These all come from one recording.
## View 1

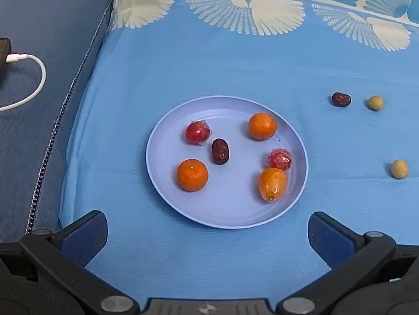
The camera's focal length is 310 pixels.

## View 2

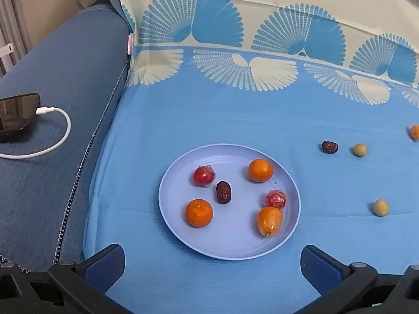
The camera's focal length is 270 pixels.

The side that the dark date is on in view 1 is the right.
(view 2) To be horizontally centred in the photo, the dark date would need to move left.
